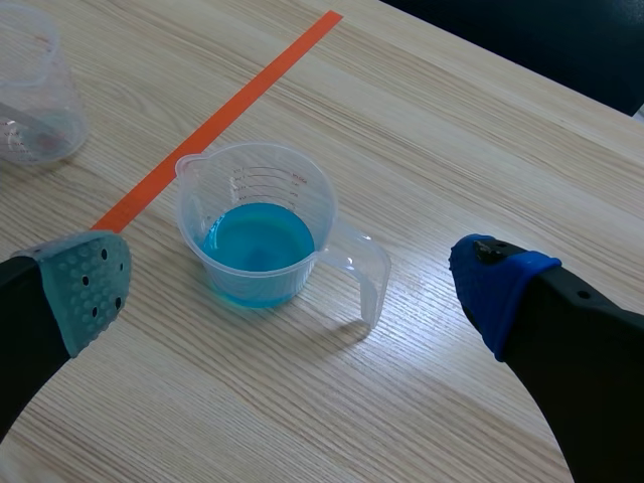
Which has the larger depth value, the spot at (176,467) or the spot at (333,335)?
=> the spot at (333,335)
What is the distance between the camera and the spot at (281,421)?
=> 25.8 cm
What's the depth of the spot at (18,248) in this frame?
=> 28.6 cm
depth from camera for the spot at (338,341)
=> 28.8 cm
